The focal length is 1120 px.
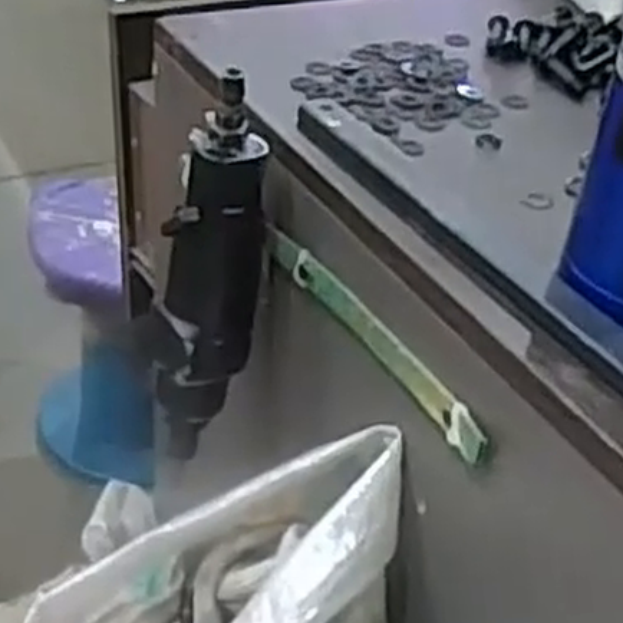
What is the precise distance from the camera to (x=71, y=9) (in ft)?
8.072

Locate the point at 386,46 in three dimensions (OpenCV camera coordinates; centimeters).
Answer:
(4.6, -16.2, 70.0)

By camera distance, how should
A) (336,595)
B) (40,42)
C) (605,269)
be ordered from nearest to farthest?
(605,269)
(336,595)
(40,42)

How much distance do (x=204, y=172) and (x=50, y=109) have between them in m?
1.579

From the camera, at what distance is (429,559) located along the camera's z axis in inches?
21.48

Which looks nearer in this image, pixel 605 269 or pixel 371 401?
pixel 605 269

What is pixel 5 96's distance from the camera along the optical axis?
6.753 ft

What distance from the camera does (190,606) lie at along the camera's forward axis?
0.582 meters

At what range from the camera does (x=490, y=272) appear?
1.583 ft

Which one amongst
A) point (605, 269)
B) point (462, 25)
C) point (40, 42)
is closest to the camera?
point (605, 269)

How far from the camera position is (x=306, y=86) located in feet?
2.101

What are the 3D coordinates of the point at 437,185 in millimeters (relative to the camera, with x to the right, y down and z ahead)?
(61, -61, 551)

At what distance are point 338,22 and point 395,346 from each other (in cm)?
29.1

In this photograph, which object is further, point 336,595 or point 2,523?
point 2,523

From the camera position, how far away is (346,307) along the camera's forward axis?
1.832ft

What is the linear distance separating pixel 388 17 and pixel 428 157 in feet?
0.660

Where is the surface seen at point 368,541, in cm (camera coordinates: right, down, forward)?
(2.7, 11.0, 53.1)

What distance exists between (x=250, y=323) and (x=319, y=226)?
79mm

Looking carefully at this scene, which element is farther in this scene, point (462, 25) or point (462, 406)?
point (462, 25)

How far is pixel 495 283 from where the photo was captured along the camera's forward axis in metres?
0.478

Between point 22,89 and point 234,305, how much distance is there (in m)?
1.631

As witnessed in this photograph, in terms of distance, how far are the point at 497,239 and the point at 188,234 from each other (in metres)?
0.172

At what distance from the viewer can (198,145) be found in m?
0.566
